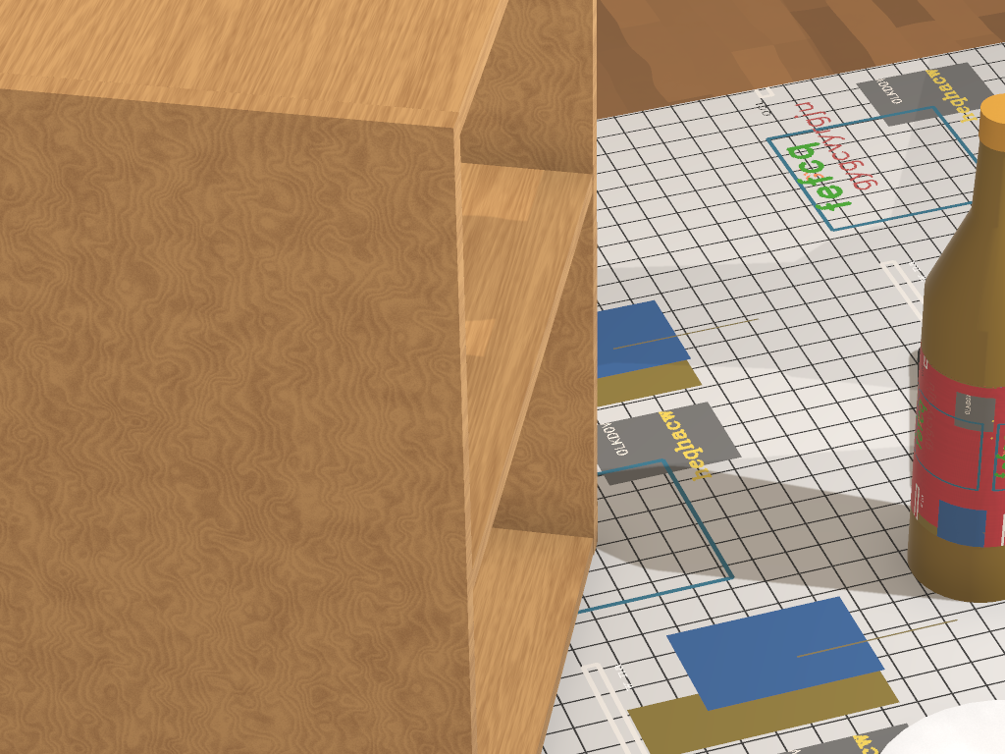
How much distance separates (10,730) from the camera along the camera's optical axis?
1.739 metres

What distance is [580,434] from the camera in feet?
6.592

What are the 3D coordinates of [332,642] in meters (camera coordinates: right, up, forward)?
(-0.078, -0.122, 1.667)

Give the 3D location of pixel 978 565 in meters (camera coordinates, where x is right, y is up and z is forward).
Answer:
(0.263, -0.104, 2.003)

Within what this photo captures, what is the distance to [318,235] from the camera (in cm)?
153.1

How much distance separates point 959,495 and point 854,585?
0.302 feet

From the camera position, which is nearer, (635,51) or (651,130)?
(651,130)

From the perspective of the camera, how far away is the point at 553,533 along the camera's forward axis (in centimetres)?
205.5

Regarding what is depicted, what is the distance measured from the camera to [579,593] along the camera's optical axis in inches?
79.41

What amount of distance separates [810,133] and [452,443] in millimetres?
878

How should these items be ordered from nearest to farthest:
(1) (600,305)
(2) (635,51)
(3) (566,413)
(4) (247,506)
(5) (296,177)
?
(5) (296,177), (4) (247,506), (3) (566,413), (1) (600,305), (2) (635,51)

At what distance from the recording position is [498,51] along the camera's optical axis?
1.871 metres

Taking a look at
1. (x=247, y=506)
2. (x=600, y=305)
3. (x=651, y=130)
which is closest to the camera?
(x=247, y=506)

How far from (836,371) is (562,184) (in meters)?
0.357

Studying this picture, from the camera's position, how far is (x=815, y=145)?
7.867 ft

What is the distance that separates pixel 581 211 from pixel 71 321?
38.0cm

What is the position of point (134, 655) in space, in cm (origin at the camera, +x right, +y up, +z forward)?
(-17.2, -13.0, 169.5)

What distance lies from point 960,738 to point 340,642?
408 millimetres

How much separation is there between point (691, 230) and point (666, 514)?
0.959 feet

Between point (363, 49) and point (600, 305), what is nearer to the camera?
point (363, 49)

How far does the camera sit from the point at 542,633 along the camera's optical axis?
6.515ft

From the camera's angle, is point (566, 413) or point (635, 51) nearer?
point (566, 413)

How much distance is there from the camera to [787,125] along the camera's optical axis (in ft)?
7.936
